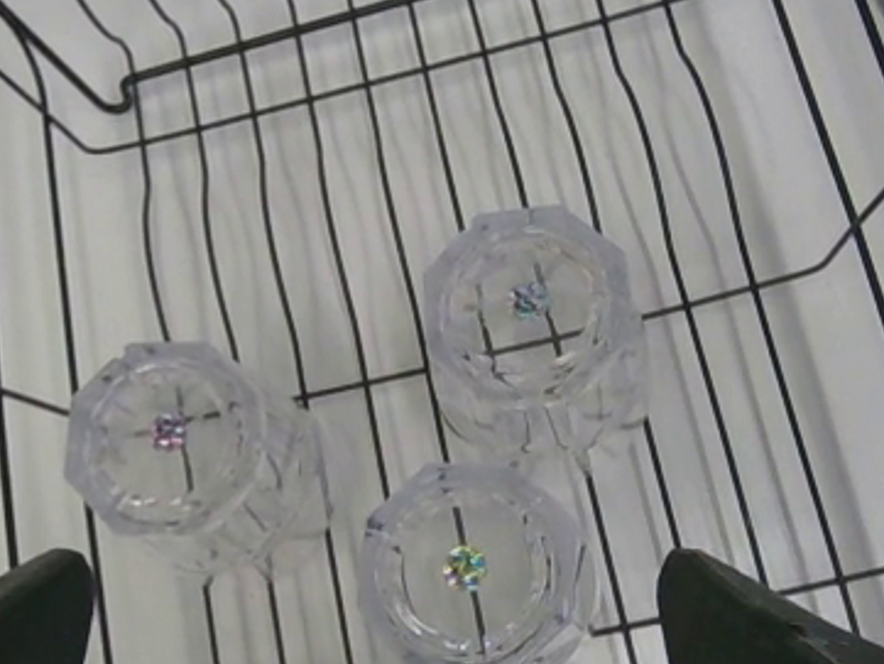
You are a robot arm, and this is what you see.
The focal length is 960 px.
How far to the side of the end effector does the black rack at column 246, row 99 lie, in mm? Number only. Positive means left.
66
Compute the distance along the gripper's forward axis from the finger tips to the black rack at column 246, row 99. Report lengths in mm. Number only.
328
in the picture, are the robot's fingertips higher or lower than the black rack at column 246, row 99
lower
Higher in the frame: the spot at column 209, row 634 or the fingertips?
the fingertips
